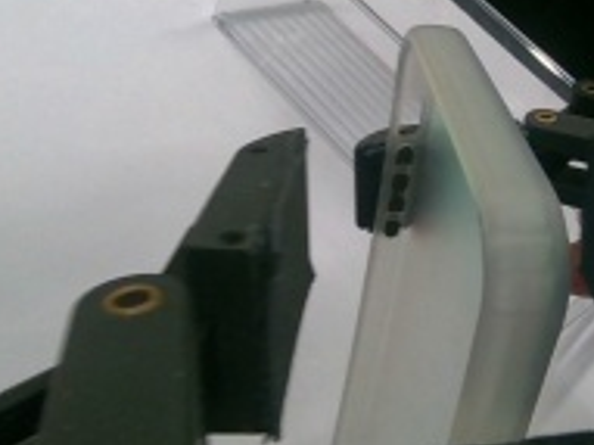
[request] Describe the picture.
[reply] A dark gripper's fingers are positioned around the wall of a whitish translucent plastic object with rounded corners, with a clear plastic item on a white surface behind.
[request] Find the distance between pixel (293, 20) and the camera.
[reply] 381 mm
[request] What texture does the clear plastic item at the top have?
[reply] It has a series of parallel ridges or lines.
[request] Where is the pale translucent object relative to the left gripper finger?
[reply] To the right of it
